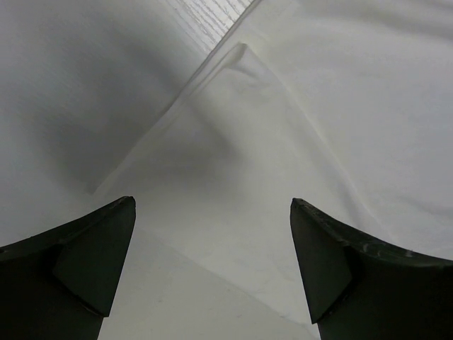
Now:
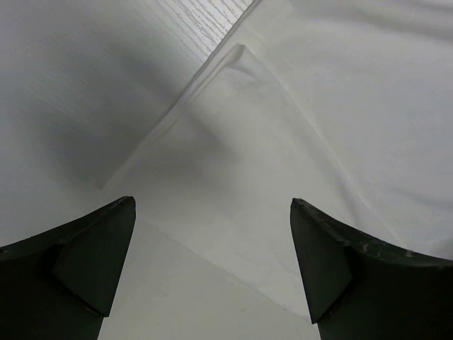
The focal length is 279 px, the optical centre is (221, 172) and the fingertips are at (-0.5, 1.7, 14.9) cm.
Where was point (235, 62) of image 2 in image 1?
[236, 62]
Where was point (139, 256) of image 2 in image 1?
[135, 262]
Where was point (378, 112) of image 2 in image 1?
[384, 117]
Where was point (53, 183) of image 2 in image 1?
[47, 183]
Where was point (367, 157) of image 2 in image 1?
[372, 164]
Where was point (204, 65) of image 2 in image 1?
[202, 65]
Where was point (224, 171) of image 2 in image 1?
[223, 174]
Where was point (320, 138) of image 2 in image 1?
[323, 143]
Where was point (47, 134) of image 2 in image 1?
[42, 130]
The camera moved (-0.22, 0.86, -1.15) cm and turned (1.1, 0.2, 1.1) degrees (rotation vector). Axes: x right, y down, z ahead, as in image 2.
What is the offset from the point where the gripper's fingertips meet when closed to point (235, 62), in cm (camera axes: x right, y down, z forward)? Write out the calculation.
Same point in image 1: (236, 62)
Lens distortion: small
With the camera's turn undone = (236, 62) rotated by (-1.1, -0.2, -1.1) degrees = (233, 68)
Shift in y = 68 - 62 = 6 px, too small to triangulate
Depth by eye ~ 20.1 cm
Right of the camera = (x - centre x) * depth / focal length = (235 - 221) * 20.1 / 279 = 1.0 cm
Down from the camera = (y - centre y) * depth / focal length = (62 - 172) * 20.1 / 279 = -7.9 cm
Offset = (right, down, depth) - fingertips = (1.0, -7.9, 20.1) - (-0.5, 1.7, 14.9) = (1.5, -9.6, 5.2) cm
Between the fingers? no
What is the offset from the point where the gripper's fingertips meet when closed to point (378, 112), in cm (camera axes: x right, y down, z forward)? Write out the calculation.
Same point in image 1: (384, 117)
Lens distortion: small
With the camera's turn undone = (384, 117) rotated by (-1.1, -0.2, -1.1) degrees = (381, 120)
Shift in y = 120 - 112 = 8 px, too small to triangulate
Depth by eye ~ 24.0 cm
Right of the camera ~ 13.7 cm
Down from the camera ~ -5.3 cm
Offset = (right, down, depth) - fingertips = (13.7, -5.3, 24.0) - (-0.5, 1.7, 14.9) = (14.2, -7.0, 9.1) cm
Between the fingers? no
